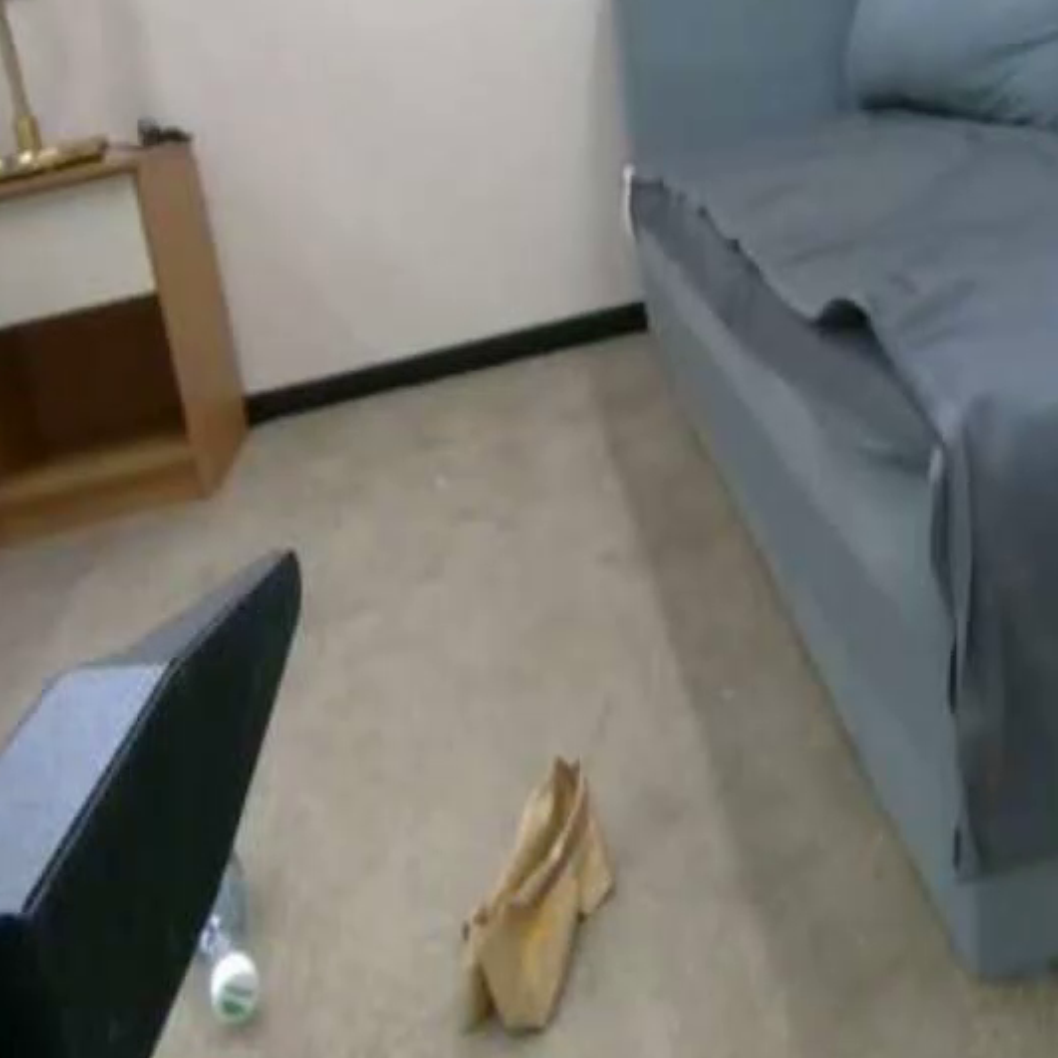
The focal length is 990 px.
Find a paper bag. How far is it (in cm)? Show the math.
Location: (538, 909)
Opposite edges: (496, 882), (584, 921)
Span in the image = √((584 - 496)² + (921 - 882)²) = 96 px
Real span ≈ 7.0 cm
Distance = focal length · real span / span in the image = 990 · 7.0 / 96 = 72.2 cm
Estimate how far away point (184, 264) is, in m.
1.723
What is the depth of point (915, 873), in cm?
72.6
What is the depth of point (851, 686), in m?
0.737
